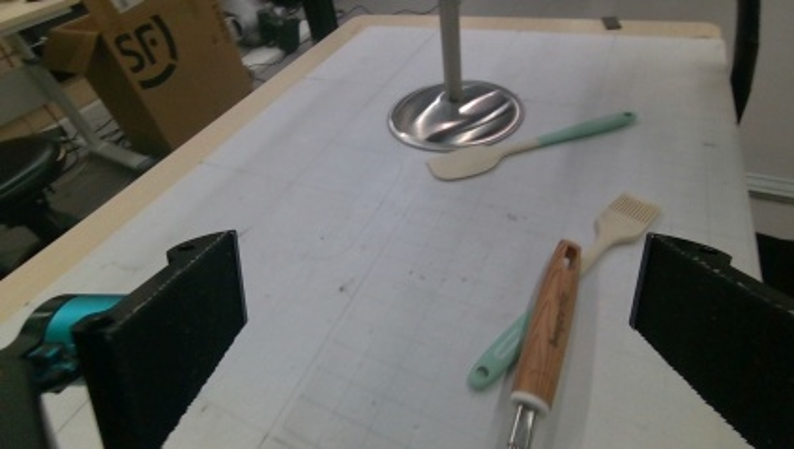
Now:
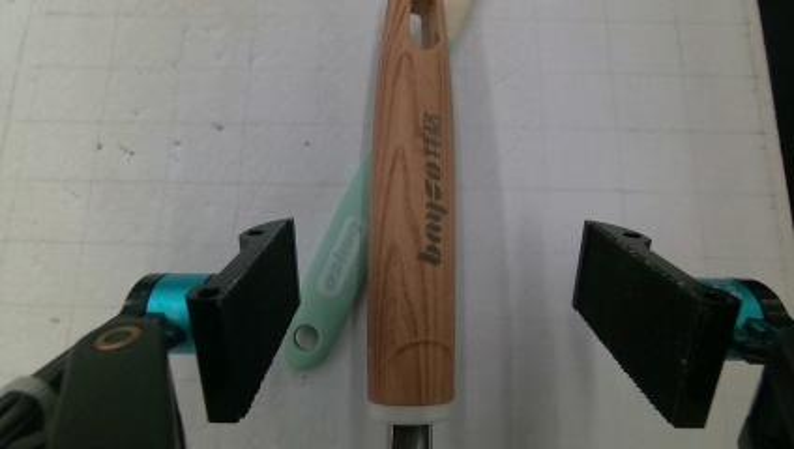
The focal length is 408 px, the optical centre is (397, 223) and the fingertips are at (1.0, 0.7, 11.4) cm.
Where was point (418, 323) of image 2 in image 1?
[542, 364]
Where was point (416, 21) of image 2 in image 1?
[566, 261]
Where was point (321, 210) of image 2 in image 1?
[502, 324]
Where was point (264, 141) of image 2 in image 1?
[483, 290]
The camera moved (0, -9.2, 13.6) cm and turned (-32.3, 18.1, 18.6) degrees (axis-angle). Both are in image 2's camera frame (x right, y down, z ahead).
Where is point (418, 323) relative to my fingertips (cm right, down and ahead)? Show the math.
Match in image 1: (542, 364)
Lens distortion: small
Corrected for the turn = (542, 364) rotated by (32.3, -18.1, -18.6) degrees = (404, 98)
Disparity in y = 98 - 323 = -225 px
Pixels from centre = 98 - 223 = -125 px
Depth = (focal length * move down - pixels from centre * move ahead) / disparity = (408 * (-9.2) - (-125) * 13.6) / (-225) = (-3753.6 - (-1700)) / (-225) = -2053.6 / (-225) = 9.1 cm
Right of the camera = (x - centre x) * depth / focal length = (418 - 397) * 9.1 / 408 = 0.5 cm
Down from the camera = (y - centre y) * depth / focal length = (323 - 223) * 9.1 / 408 = 2.2 cm
Offset = (right, down, depth) - fingertips = (0.5, 2.2, 9.1) - (1.0, 0.7, 11.4) = (-0.5, 1.5, -2.3) cm
If I closed now, would that point be between the fingertips? maybe
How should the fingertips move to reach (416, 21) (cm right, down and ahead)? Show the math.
Match in image 1: (566, 261)
Lens distortion: small
Corrected for the turn = (566, 261) rotated by (32.3, -18.1, -18.6) degrees = (404, -17)
Disparity in y = -17 - 21 = -38 px
Pixels from centre = -17 - 223 = -240 px
Depth = (focal length * move down - pixels from centre * move ahead) / disparity = (408 * (-9.2) - (-240) * 13.6) / (-38) = (-3753.6 - (-3264)) / (-38) = -489.6 / (-38) = 12.9 cm
Right of the camera = (x - centre x) * depth / focal length = (416 - 397) * 12.9 / 408 = 0.6 cm
Down from the camera = (y - centre y) * depth / focal length = (21 - 223) * 12.9 / 408 = -6.4 cm
Offset = (right, down, depth) - fingertips = (0.6, -6.4, 12.9) - (1.0, 0.7, 11.4) = (-0.4, -7.1, 1.5) cm
If I closed now, would that point be between the fingertips? no
